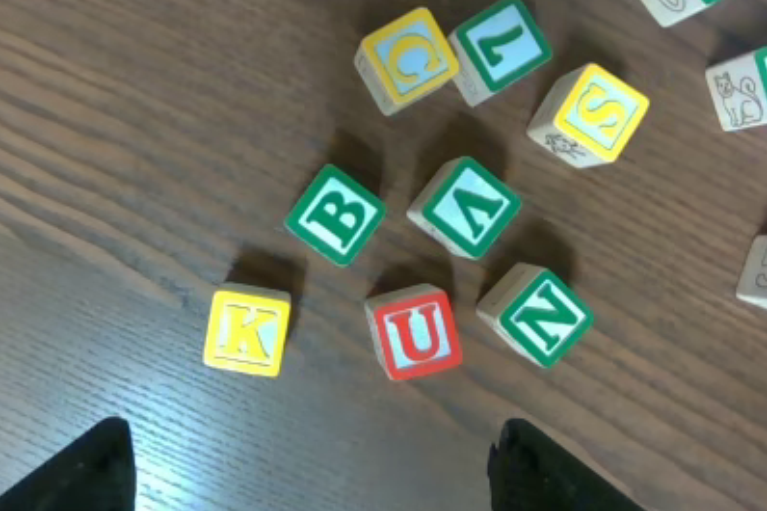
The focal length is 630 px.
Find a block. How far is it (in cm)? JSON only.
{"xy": [465, 207], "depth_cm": 24.4}
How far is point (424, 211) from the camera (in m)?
0.245
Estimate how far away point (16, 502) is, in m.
0.068
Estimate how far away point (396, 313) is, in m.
0.245
